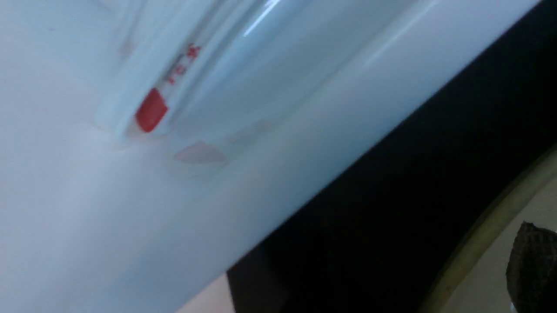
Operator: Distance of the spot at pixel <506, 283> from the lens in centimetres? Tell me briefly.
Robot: The spot at pixel <506, 283> sits 10.8 cm from the camera.
